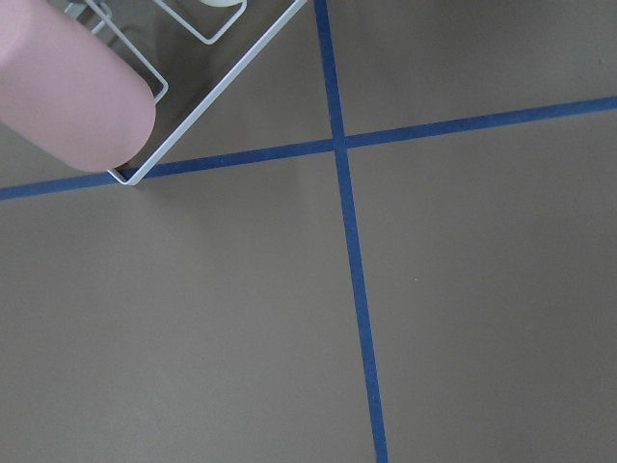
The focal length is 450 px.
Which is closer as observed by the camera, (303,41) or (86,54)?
(86,54)

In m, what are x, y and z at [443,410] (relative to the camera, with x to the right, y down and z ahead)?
(0.107, 0.140, 0.356)

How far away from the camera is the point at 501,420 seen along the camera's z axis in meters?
0.354

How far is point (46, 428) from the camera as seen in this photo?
374 millimetres

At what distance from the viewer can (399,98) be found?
34.7 cm

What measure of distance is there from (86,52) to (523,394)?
1.251 feet

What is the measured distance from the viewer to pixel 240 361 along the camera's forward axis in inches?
14.29

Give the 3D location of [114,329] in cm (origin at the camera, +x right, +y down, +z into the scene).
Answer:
(-16.0, 7.8, 36.8)

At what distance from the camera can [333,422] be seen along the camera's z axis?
361mm

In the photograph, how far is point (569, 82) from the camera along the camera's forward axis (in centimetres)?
34.0

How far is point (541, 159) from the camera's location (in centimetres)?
34.3

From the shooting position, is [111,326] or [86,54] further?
[111,326]

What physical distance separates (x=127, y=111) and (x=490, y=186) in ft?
0.865

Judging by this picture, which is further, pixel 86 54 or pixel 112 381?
pixel 112 381

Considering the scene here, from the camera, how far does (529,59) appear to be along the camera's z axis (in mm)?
341

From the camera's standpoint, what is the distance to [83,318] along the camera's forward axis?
0.369m

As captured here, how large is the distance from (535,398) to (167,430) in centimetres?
29.7

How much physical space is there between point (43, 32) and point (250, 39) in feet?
0.556

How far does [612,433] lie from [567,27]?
12.46 inches

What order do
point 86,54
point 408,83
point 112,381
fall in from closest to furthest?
1. point 86,54
2. point 408,83
3. point 112,381

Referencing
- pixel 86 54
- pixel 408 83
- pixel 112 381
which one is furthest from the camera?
pixel 112 381

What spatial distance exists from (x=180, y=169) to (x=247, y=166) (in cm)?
5.4

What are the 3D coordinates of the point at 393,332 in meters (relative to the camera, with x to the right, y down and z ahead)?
(0.067, 0.078, 0.355)
